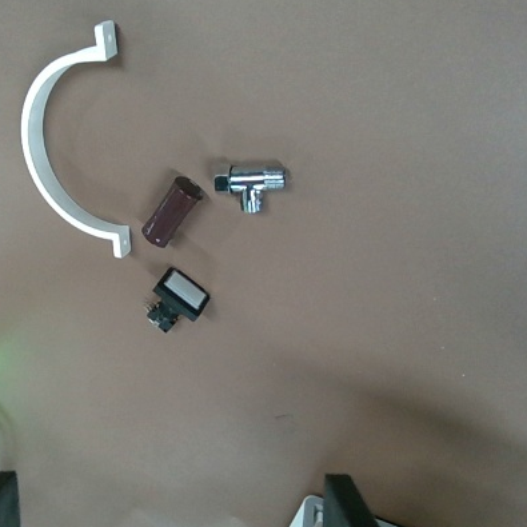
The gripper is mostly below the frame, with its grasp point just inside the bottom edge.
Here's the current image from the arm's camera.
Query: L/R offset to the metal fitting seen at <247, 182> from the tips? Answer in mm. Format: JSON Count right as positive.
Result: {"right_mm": 47}
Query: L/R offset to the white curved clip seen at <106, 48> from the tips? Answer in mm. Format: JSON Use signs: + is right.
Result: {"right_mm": -67}
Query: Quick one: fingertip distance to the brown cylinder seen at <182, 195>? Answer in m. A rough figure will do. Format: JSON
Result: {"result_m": 0.32}
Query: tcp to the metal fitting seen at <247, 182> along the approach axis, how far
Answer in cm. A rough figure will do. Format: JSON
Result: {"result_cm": 28}
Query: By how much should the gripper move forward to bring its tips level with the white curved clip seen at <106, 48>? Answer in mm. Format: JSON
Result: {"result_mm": 264}
